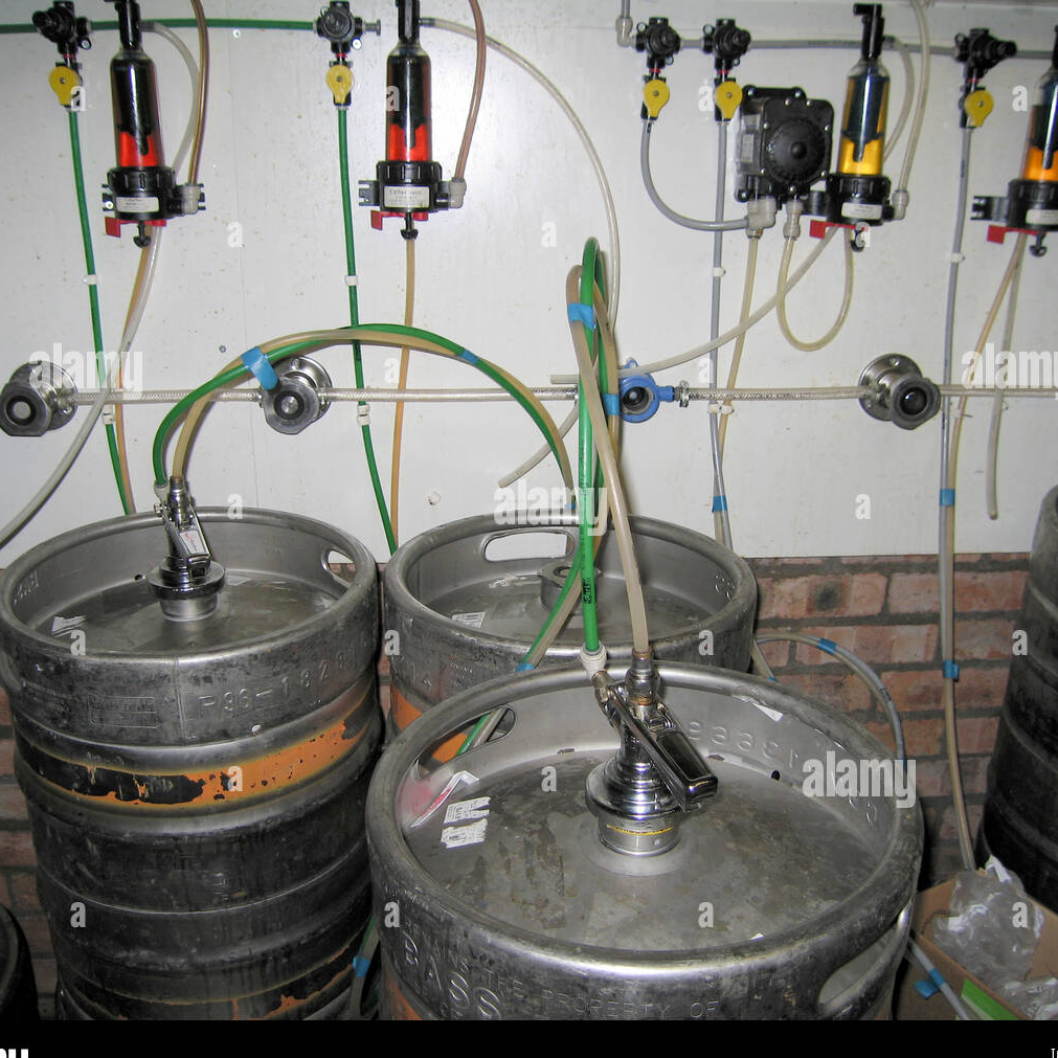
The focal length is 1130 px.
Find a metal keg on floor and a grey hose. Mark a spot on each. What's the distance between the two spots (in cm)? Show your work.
Metal keg on floor: pixel (649, 883), depth ≈ 78.4 cm
Grey hose: pixel (715, 332), depth ≈ 130.0 cm
Offset across the image ≈ 50.2 cm
Depth offset = 130.0 - 78.4 = 51.6 cm
Total distance = sqrt(offset across the image^2 + depth offset^2) = sqrt(50.2^2 + 51.6^2) = 72.0 cm
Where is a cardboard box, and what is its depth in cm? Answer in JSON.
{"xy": [1045, 963], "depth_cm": 117.6}
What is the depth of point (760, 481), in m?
1.38
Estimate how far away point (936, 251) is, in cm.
131.4
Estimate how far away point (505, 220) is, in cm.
123.1
